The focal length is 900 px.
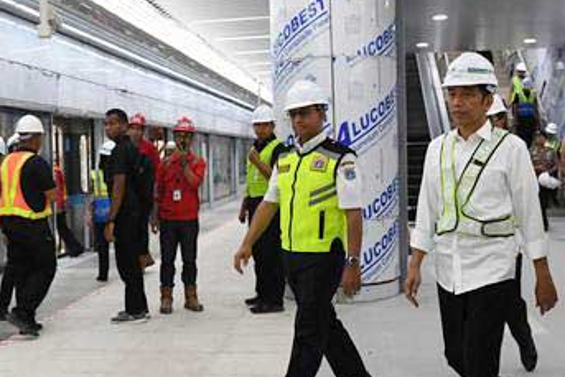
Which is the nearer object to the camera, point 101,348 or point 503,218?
point 503,218

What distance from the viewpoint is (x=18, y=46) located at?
9.85 meters

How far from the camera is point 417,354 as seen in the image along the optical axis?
19.7 feet

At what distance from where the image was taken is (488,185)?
364 cm

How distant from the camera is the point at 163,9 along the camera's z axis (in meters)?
12.0

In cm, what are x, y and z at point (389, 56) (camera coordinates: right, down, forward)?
(97, -120, 829)

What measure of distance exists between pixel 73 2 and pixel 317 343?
6855mm

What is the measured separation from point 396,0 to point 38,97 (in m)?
4.36

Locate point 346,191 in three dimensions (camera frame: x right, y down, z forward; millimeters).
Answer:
(313, 17, 4395)

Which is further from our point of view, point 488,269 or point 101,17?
point 101,17

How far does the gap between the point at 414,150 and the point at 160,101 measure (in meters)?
5.55

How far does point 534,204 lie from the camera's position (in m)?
3.60

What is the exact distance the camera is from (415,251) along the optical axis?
3961 millimetres

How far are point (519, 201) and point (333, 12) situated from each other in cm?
472

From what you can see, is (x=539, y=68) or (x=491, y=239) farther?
(x=539, y=68)

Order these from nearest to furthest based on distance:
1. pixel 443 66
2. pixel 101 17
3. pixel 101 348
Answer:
1. pixel 101 348
2. pixel 101 17
3. pixel 443 66

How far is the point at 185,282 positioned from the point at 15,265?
1.55 metres

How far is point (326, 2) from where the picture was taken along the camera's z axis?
26.3ft

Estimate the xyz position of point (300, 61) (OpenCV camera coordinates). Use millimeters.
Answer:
(161, -1131, 8117)

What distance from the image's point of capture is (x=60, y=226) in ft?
36.4

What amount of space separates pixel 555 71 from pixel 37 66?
12.2 meters

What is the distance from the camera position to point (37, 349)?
650 cm

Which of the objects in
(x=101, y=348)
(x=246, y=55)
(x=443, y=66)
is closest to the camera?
(x=101, y=348)
